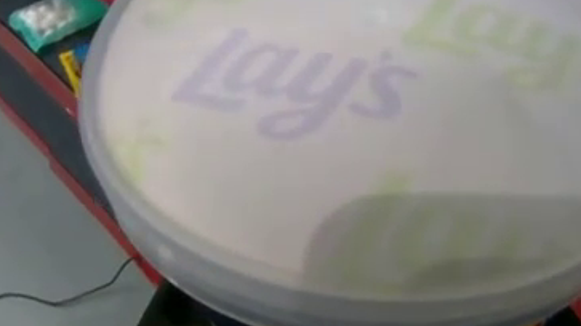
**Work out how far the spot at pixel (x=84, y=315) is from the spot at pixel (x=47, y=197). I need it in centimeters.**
approx. 35.2 centimeters

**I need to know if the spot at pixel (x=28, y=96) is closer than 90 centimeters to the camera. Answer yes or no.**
no

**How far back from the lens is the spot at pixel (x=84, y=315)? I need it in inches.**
approx. 48.6 inches

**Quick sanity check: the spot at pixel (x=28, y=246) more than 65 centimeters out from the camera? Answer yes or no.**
yes

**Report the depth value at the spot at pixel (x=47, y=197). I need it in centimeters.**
approx. 140.1 centimeters

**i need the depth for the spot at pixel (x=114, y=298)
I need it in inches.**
approx. 49.1 inches

